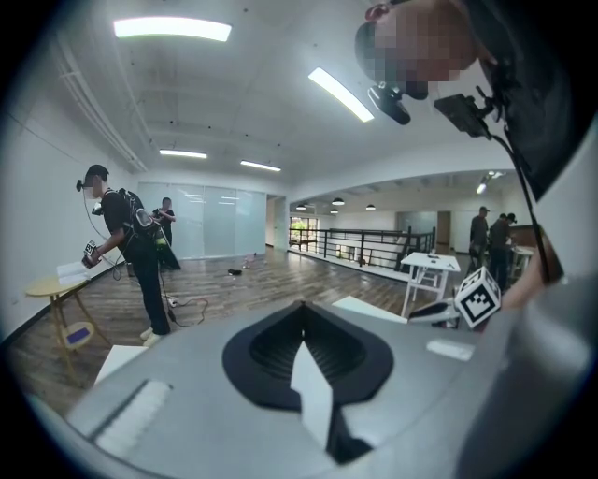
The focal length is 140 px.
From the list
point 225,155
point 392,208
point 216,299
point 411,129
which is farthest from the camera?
point 392,208

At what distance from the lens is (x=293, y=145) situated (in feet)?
12.658

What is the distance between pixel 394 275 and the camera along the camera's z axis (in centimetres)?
260.7

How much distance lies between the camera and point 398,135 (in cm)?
226.1

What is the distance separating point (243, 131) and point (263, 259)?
362.8 centimetres

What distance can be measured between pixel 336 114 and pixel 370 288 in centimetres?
361.2

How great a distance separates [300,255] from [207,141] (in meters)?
4.526

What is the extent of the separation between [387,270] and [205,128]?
18.641ft

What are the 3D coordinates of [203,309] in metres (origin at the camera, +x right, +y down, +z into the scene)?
(-1.233, 0.925, 1.464)

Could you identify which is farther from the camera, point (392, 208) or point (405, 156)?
point (392, 208)

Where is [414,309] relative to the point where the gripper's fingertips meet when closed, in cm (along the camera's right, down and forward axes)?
(149.5, 91.9, 135.1)

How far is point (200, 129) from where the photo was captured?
265.1 cm

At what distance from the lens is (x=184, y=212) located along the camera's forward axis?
342.4 centimetres

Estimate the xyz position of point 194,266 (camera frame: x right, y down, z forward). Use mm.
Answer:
(-2667, 759, 3036)

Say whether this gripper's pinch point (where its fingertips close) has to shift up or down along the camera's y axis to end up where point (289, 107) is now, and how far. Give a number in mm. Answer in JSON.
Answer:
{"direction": "up", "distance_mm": 2748}

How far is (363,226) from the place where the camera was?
16.166 ft

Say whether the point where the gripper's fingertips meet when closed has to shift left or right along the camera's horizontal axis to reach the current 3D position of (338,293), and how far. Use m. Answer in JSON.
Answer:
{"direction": "right", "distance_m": 0.591}

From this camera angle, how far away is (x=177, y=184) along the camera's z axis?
3.241m

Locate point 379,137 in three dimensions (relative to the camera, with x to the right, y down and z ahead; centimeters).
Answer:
(178.7, -224.8, 258.9)

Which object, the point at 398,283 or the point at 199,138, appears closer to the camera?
the point at 398,283

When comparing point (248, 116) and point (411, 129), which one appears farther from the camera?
point (248, 116)

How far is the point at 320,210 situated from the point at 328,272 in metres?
2.986

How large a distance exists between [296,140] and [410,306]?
4.539 meters

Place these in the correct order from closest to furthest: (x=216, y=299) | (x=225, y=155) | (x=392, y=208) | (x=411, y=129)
(x=216, y=299), (x=411, y=129), (x=225, y=155), (x=392, y=208)

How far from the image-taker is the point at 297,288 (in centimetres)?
231.0

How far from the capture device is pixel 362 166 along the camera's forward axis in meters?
3.058

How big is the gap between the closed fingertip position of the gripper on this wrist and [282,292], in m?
2.240
